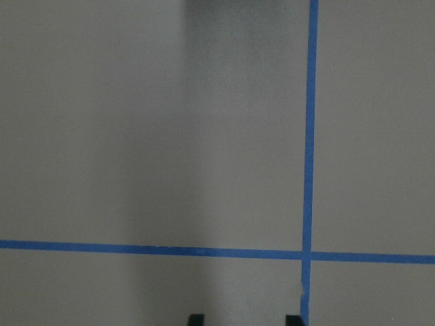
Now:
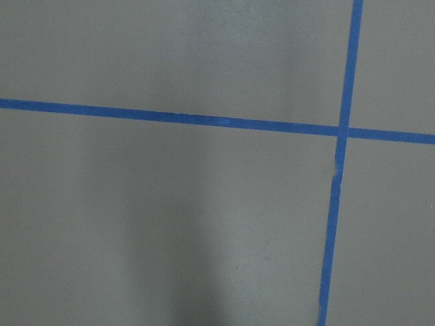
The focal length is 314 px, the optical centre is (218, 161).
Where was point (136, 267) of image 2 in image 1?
out of view
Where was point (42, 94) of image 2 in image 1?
[38, 235]
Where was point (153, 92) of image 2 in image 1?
[137, 228]
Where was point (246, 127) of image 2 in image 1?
[220, 255]
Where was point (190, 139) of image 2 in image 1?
[171, 269]
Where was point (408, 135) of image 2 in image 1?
[364, 255]
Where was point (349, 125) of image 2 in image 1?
[312, 248]
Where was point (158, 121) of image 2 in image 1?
[142, 255]
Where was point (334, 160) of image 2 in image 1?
[301, 281]
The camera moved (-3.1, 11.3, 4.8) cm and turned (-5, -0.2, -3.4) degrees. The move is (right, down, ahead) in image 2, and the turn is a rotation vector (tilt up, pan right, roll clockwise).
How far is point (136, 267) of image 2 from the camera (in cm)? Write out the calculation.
In image 1: out of view, so can't triangulate
Depth ≈ 33.8 cm
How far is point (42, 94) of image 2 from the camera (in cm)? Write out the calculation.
In image 1: (38, 235)
Lens distortion: small
Corrected for the turn = (38, 235) rotated by (5, 0.2, 3.4) degrees = (39, 196)
Disparity in y = 196 - 94 = 102 px
Pixels from centre = 196 - 161 = 35 px
Depth = (focal length · move down - pixels from centre · move ahead) / disparity = (314 · 11.3 - 35 · 4.8) / 102 = (3548.2 - 168) / 102 = 3380.2 / 102 = 33.1 cm
